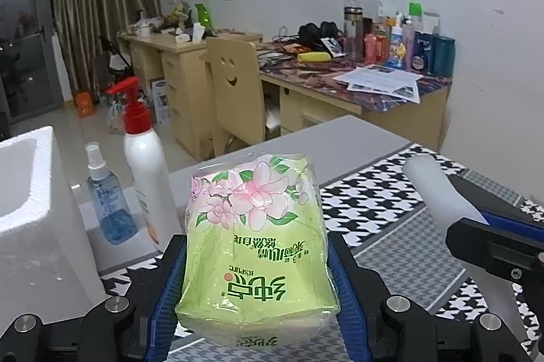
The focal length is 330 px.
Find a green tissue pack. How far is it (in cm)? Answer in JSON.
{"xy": [254, 255], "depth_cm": 11.0}
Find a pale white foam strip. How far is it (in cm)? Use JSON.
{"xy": [433, 186], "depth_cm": 13.6}
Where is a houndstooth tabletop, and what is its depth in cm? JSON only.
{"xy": [381, 207], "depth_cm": 41.6}
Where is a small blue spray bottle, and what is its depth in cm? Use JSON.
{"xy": [106, 197], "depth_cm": 35.2}
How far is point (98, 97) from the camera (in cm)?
319.8
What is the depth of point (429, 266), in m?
0.315
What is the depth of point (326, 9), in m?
1.469
